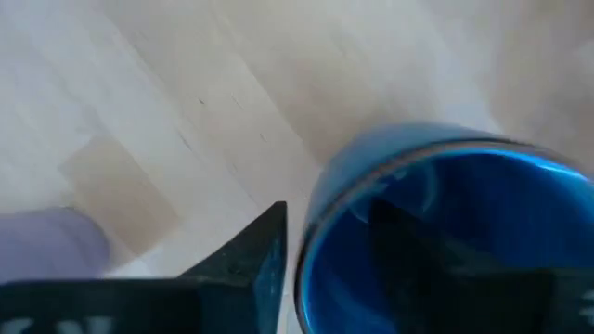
range to the surface at (290, 113): 175 mm.
camera proximity the surface at (129, 170) vs the surface at (432, 196): The surface at (432, 196).
the surface at (105, 125) depth from viewpoint: 186 mm.
depth at the surface at (209, 125): 181 mm.
the surface at (508, 19) range from camera: 155 mm.
the surface at (216, 26) depth from viewpoint: 168 mm.
